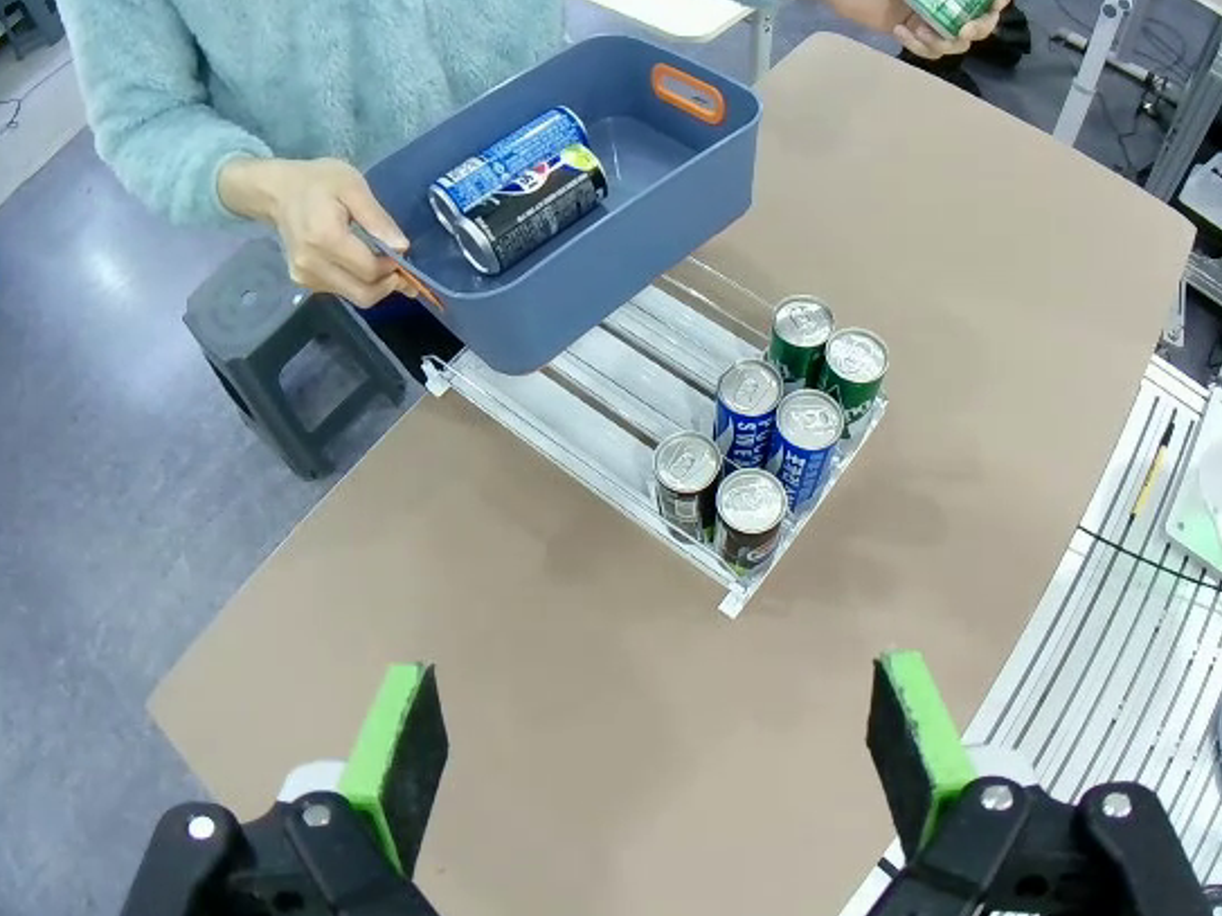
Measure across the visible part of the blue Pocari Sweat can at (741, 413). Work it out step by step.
Actual size ~ 4.7 cm
Edge pixels: (716, 408), (776, 420)
Size in the image = sqrt((776 - 716)**2 + (420 - 408)**2) = 61 px
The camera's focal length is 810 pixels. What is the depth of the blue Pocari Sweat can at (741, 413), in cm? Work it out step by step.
Distance from the camera = focal length * actual size / size in the image = 810 * 4.7 / 61 = 62.4 cm
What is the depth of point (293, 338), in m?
1.489
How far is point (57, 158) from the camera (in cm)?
243.4
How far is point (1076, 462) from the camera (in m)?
0.728
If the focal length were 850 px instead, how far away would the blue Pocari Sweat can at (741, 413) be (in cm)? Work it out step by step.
Distance from the camera = focal length * actual size / size in the image = 850 * 4.7 / 61 = 65.5 cm
